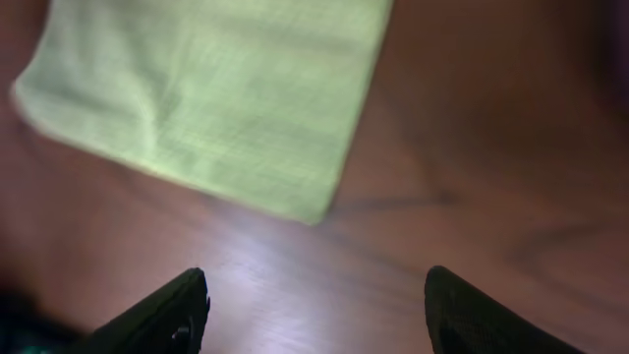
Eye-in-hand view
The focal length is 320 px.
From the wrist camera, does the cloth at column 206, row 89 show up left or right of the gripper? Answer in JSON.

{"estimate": "left"}

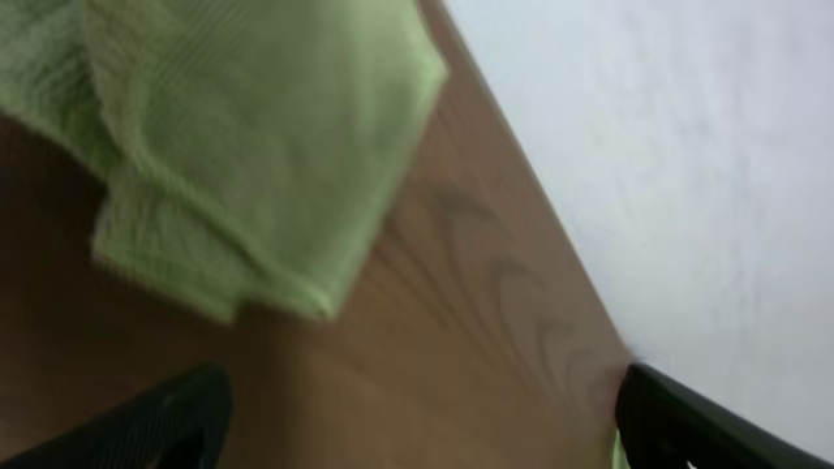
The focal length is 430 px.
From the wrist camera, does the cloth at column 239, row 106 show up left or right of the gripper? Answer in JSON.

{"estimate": "left"}

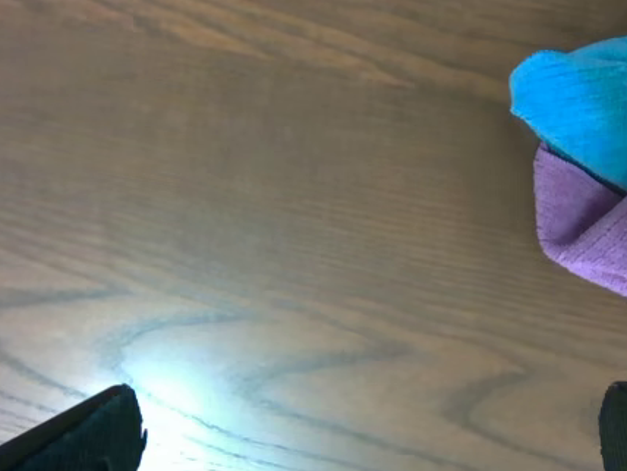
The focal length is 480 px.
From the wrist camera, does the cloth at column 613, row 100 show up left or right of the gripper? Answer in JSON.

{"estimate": "right"}

